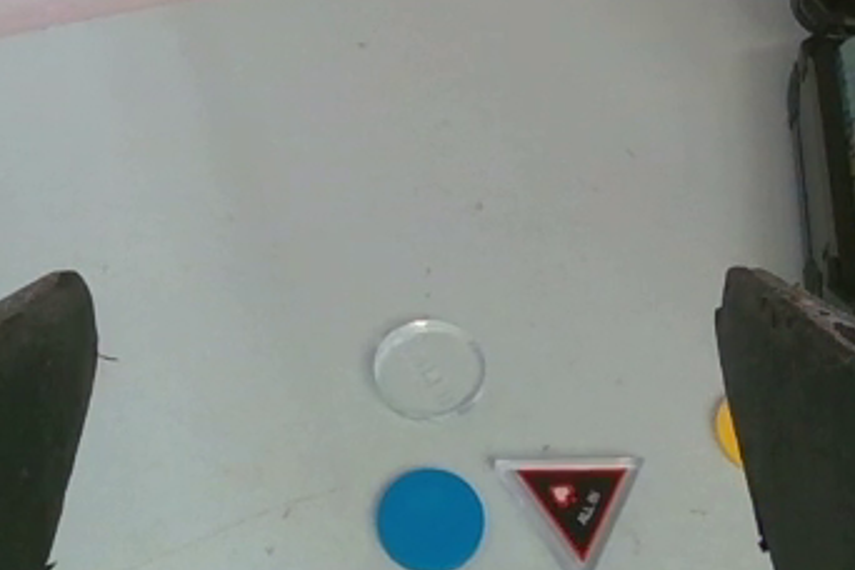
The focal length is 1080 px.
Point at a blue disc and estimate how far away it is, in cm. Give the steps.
Position in the image: (428, 518)
Endpoints: (376, 521), (483, 521)
Size in pixels = 483 − 376 = 107 px
Actual size ≈ 5.0 cm
Distance from the camera = focal length × actual size ÷ size in pixels = 1080 × 5.0 ÷ 107 = 50.5 cm
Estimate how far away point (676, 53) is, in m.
0.72
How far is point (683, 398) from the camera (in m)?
0.55
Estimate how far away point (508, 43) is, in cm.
73.0
